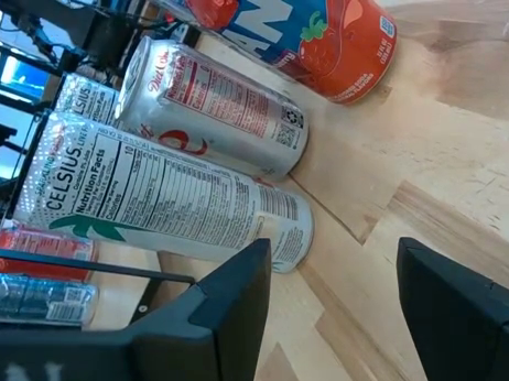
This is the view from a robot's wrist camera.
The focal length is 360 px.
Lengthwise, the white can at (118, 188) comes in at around 15.4 centimetres.
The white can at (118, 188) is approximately 5.4 centimetres in width.
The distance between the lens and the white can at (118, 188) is 16.5 centimetres.
